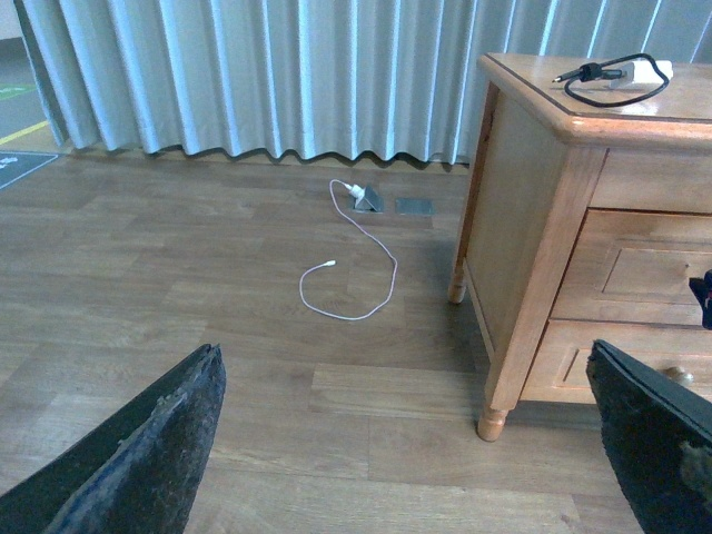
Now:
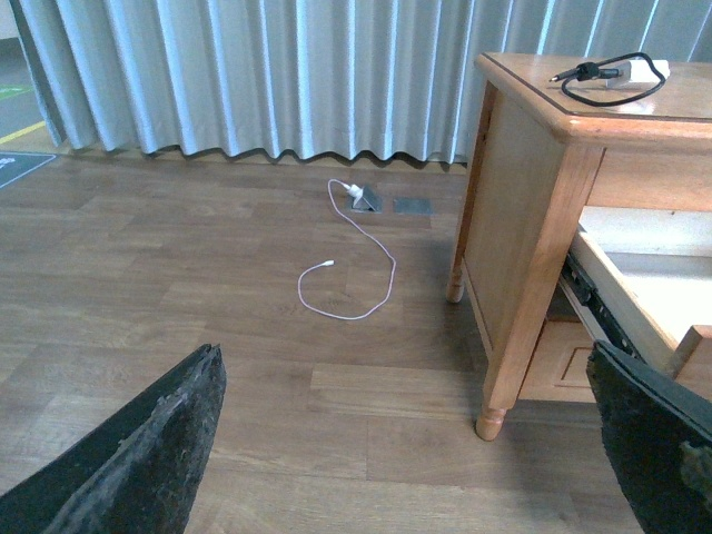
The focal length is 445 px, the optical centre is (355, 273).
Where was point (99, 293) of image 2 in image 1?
[101, 292]
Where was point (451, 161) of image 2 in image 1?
[453, 162]
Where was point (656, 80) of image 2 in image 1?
[660, 81]
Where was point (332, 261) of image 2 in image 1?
[333, 262]
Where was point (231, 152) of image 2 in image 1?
[233, 152]
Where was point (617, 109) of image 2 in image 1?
[621, 110]
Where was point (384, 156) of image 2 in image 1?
[386, 156]
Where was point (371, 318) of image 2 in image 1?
[372, 319]
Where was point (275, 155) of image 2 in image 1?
[277, 155]
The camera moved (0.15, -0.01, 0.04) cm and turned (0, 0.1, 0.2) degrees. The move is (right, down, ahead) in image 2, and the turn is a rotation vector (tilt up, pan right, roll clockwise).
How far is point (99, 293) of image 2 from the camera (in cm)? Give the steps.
Same point in image 1: (101, 292)
Lens distortion: small
Without the rotation = (101, 292) rotated by (0, -0.1, -0.2) degrees = (100, 293)
Parallax in x = 100 - 99 = 1 px, too small to triangulate
Depth by eye ≈ 101.3 cm
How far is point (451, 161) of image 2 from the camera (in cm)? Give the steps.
Same point in image 1: (453, 162)
Lens distortion: small
Without the rotation = (453, 162) rotated by (0, -0.1, -0.2) degrees = (452, 162)
Parallax in x = 452 - 451 = 1 px, too small to triangulate
Depth by eye ≈ 173.9 cm
